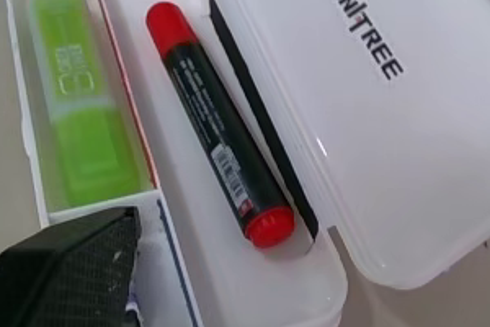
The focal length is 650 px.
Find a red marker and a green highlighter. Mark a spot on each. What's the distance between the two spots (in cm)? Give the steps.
Red marker: pixel (253, 193), depth ~ 22.8 cm
Green highlighter: pixel (97, 152), depth ~ 23.4 cm
Offset across the image ~ 5.9 cm
Depth offset = 23.4 - 22.8 = 0.6 cm
Straight-line distance = sqrt(offset across the image**2 + depth offset**2) = sqrt(5.9**2 + 0.6**2) = 5.9 cm
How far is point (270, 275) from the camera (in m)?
0.22
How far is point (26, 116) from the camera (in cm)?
24.6
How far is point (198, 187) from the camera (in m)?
0.24
